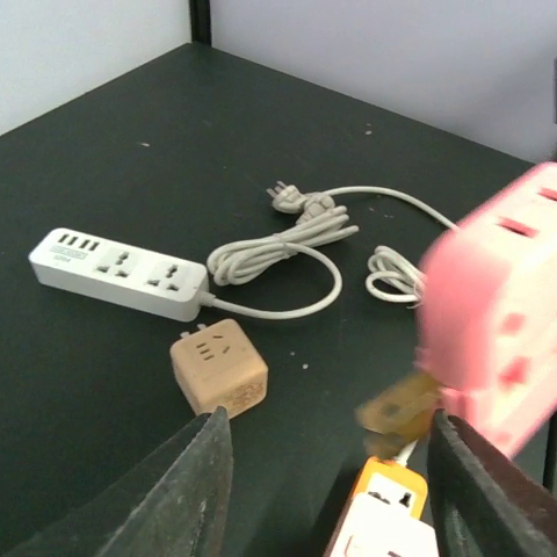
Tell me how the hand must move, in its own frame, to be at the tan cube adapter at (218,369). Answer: left by 8.5 centimetres, then down by 13.5 centimetres, then forward by 20.6 centimetres
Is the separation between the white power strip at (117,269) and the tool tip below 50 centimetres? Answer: yes
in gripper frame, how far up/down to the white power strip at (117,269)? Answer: down by 10.0 centimetres
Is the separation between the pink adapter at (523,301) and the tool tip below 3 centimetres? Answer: no
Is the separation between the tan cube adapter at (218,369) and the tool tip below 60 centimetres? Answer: yes
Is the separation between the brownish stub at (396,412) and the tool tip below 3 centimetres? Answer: yes
